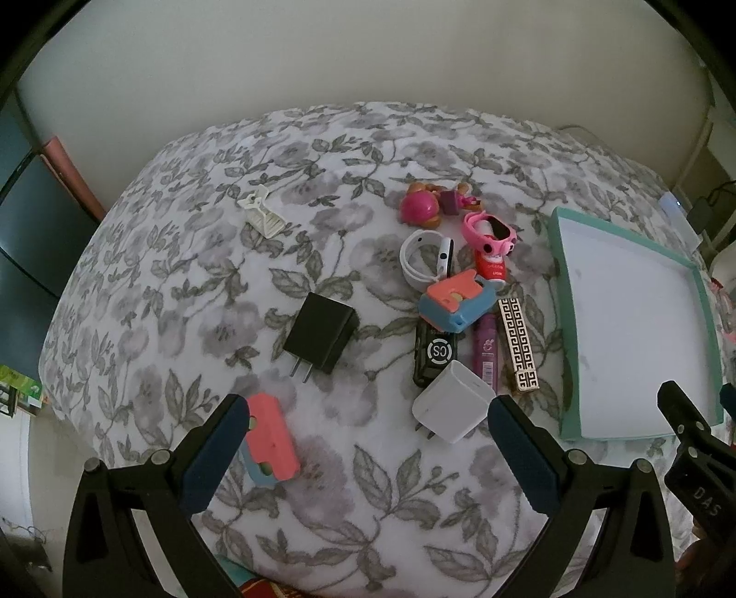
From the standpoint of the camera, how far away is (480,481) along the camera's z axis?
0.174 m

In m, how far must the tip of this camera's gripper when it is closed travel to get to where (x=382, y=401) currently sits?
0.087

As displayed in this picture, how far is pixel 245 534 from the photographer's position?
0.168 metres

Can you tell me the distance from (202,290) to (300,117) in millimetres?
398

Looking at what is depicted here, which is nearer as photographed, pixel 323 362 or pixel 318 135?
pixel 323 362

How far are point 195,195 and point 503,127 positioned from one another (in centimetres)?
53.1

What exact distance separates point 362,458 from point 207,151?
609 mm

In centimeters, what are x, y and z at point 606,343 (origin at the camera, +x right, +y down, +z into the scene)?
(23.1, 2.7, 19.9)

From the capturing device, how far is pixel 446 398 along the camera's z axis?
169 millimetres

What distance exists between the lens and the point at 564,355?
0.204 m

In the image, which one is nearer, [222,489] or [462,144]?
[222,489]

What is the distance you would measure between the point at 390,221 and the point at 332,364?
163mm

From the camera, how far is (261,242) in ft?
0.976

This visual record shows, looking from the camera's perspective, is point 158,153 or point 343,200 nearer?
point 343,200

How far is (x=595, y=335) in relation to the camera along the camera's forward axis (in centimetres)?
20.5

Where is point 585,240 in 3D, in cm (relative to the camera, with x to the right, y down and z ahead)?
(25.5, -8.8, 24.9)

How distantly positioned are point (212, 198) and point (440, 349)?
38.8 centimetres

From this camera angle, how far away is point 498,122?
1.221 ft

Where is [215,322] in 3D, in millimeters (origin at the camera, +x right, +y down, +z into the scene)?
(-153, 7, 259)

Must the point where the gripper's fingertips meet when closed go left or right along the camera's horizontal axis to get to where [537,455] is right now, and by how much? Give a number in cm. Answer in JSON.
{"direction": "right", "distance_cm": 5.2}

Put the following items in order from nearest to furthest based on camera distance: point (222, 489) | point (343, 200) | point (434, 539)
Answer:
point (434, 539)
point (222, 489)
point (343, 200)

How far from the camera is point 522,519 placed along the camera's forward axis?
15.3 cm

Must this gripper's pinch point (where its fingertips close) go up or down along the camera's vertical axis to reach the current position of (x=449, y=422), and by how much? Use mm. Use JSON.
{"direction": "down", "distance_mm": 36}

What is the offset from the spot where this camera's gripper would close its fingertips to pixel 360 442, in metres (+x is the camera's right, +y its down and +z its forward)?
(-0.005, 0.061, 0.069)

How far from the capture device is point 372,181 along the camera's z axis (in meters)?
0.319

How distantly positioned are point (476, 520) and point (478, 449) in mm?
59

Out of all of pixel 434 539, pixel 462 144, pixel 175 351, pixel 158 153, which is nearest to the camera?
pixel 434 539
